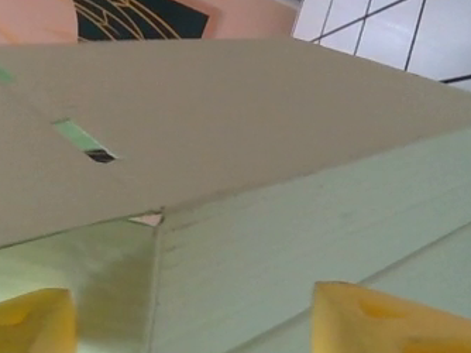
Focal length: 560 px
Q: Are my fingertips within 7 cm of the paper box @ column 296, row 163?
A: Yes
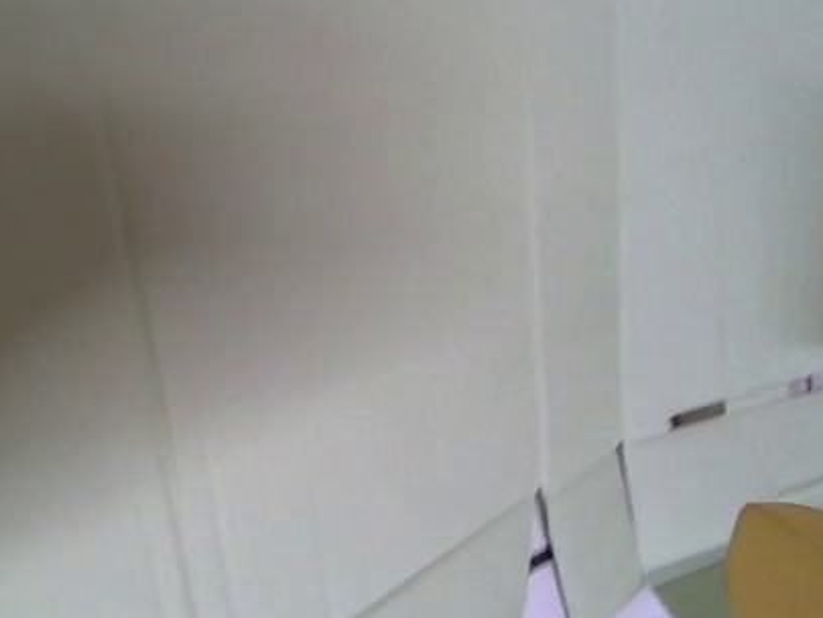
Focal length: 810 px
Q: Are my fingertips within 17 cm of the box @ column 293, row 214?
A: Yes
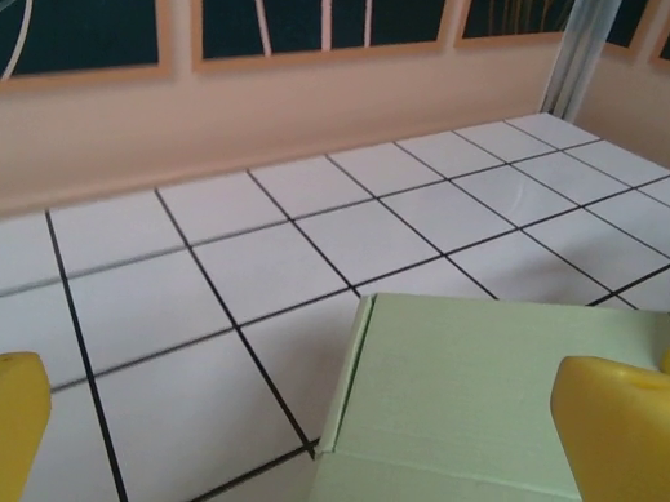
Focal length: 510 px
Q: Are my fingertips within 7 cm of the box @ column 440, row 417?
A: No
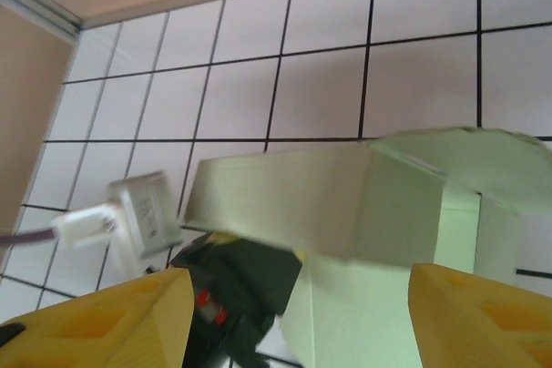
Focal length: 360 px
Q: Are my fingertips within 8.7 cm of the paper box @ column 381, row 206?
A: Yes
